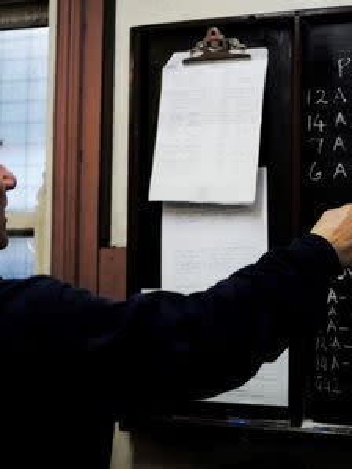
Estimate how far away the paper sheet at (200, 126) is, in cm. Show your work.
Edges: (248, 48), (235, 204)
Physical size ≈ 38.7 cm
Size in the image = √((248 - 235)² + (204 - 48)²) = 157 px
Focal length ≈ 620 px
Depth = focal length × physical size / size in the image = 620 × 38.7 / 157 = 152.8 cm
